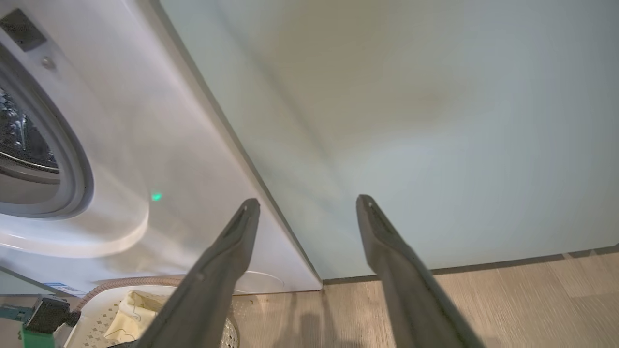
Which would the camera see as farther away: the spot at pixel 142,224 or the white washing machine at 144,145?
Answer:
spot at pixel 142,224
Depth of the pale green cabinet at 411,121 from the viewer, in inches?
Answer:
6.3
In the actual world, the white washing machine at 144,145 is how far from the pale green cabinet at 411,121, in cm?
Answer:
19.5
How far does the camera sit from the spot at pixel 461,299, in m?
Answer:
0.382
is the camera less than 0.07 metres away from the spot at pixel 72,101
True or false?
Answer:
false
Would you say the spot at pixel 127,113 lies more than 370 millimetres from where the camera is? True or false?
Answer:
false
